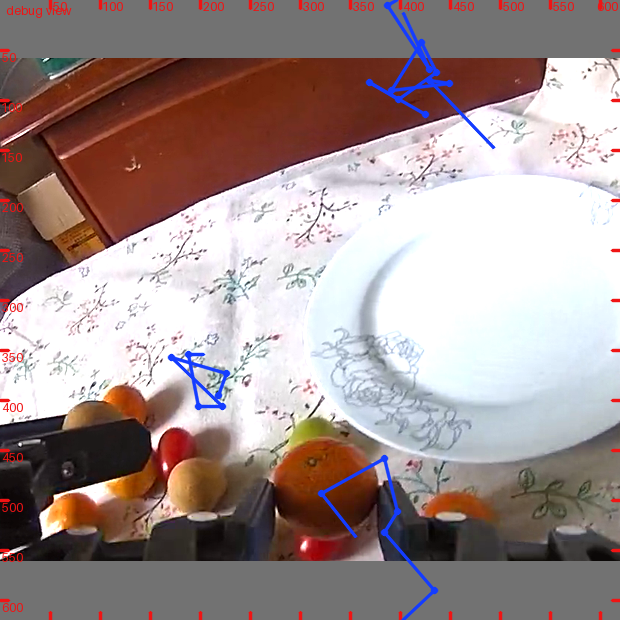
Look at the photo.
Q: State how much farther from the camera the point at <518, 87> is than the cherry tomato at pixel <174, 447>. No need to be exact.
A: 121 millimeters
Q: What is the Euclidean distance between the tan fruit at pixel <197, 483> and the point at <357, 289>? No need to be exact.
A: 145 millimeters
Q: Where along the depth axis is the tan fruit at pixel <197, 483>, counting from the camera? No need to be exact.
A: 252 millimeters
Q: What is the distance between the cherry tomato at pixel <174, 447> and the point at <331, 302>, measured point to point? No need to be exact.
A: 120 millimeters
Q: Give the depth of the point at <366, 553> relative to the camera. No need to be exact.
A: 216 millimeters
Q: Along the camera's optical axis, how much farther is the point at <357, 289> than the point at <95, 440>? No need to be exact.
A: 190 millimeters
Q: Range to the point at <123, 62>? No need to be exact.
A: 367 millimeters
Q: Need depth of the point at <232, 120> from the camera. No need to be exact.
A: 424 millimeters
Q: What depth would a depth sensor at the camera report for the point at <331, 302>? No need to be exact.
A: 320 millimeters
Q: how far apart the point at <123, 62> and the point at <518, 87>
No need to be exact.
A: 305 millimeters
